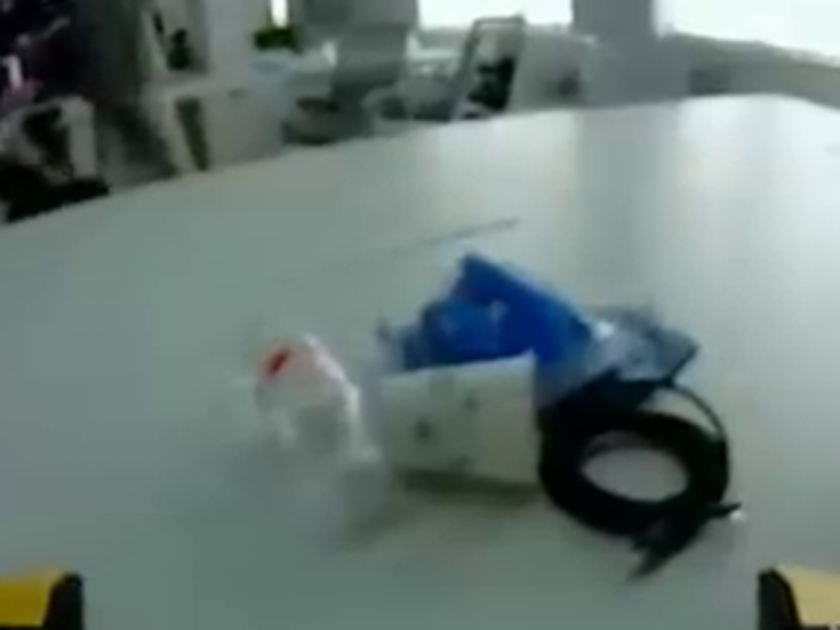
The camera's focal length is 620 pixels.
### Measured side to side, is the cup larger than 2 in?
Yes

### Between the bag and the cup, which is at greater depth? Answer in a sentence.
Between the bag and the cup, the greater distance from the camera belongs to the bag.

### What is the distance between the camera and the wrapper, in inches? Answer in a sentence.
The camera's distance to the wrapper comes out to 13.7 in.

